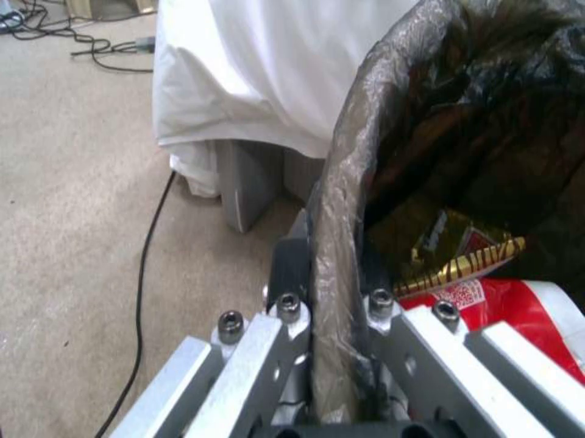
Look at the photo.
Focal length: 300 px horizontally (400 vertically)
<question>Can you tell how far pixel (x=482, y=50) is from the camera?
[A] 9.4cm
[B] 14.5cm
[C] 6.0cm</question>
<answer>[B] 14.5cm</answer>
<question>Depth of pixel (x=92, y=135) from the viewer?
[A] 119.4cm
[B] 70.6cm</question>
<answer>[B] 70.6cm</answer>
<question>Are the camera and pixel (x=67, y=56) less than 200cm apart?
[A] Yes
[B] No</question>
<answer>[A] Yes</answer>
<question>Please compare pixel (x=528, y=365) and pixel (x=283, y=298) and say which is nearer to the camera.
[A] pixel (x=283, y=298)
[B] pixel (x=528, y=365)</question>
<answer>[B] pixel (x=528, y=365)</answer>
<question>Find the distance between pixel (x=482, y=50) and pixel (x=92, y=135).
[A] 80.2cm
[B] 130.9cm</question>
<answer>[A] 80.2cm</answer>
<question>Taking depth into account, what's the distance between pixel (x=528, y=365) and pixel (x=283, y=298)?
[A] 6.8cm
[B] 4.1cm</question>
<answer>[A] 6.8cm</answer>
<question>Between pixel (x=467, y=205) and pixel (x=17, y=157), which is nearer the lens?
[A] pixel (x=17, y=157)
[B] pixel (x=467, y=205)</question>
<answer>[B] pixel (x=467, y=205)</answer>
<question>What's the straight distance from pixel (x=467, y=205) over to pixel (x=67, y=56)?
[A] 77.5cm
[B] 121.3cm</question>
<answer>[B] 121.3cm</answer>
